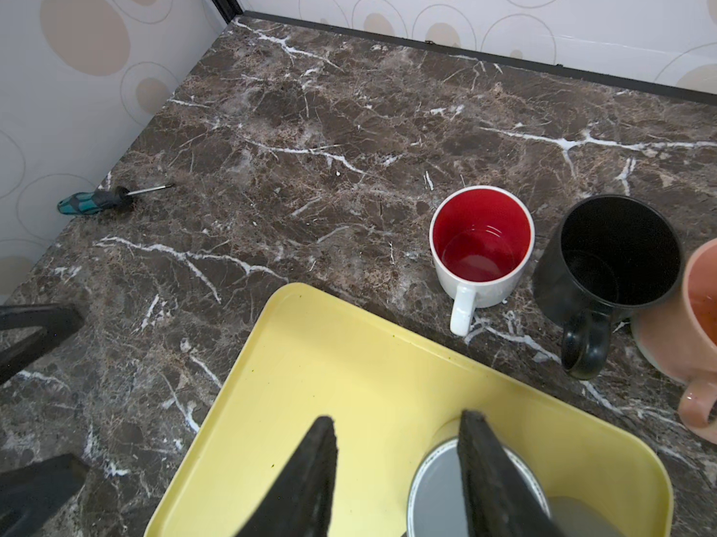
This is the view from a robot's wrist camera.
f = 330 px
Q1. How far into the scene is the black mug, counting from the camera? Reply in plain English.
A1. Somewhere near 302 mm.

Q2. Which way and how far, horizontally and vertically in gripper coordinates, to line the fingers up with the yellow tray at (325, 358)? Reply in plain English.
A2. Go 70 mm left and 157 mm down.

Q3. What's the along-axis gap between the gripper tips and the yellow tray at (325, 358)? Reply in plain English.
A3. Roughly 186 mm ahead of the tips.

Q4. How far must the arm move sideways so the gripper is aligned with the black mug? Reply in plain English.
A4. Best guess: 200 mm right.

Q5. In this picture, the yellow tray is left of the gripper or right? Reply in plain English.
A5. Left.

